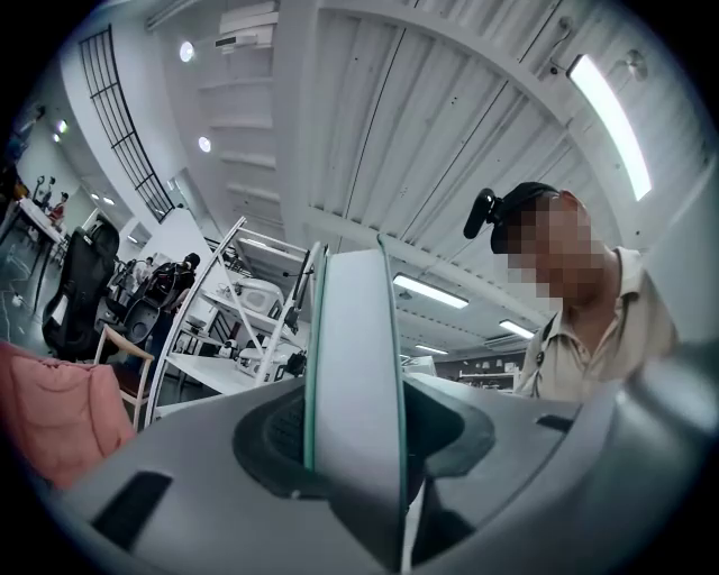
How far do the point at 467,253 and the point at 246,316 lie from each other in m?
2.462

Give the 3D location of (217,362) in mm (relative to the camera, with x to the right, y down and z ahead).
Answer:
(-1176, 620, 1073)

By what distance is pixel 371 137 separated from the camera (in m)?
1.181

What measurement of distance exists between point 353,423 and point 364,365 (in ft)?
0.100

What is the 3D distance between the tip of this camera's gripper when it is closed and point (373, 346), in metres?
0.030

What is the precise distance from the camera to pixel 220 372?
35.03 inches

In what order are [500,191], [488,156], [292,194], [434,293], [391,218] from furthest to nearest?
1. [434,293]
2. [391,218]
3. [292,194]
4. [500,191]
5. [488,156]

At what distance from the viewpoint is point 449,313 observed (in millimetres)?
3545

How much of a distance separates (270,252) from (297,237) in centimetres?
125.1

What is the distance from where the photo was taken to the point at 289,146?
1138 millimetres

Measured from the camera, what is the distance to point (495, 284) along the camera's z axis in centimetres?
235.4

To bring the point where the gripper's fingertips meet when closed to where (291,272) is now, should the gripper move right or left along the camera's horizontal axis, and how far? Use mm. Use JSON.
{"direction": "left", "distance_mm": 556}

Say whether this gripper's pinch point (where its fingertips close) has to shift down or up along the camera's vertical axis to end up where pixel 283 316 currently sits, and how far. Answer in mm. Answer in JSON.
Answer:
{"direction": "down", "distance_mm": 110}

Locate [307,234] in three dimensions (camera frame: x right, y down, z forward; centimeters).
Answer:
(-80.3, -78.8, 240.8)

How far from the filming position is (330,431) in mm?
68

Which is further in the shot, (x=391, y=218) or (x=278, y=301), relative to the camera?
(x=391, y=218)

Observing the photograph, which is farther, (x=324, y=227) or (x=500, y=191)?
(x=324, y=227)

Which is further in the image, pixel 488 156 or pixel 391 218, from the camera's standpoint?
pixel 391 218

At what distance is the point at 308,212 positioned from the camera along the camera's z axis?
2030 mm

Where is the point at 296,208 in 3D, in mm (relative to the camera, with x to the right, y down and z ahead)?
(-746, -904, 1776)

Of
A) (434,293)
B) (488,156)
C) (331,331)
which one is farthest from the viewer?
(434,293)

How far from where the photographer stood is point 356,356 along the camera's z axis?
86 mm

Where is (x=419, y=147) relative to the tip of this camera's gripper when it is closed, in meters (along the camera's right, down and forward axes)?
(0.489, -1.238, 1.048)

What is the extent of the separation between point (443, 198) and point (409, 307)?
2.667 meters

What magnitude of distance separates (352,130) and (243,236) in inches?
49.74

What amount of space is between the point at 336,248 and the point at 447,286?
6.342 feet

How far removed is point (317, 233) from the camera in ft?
7.838
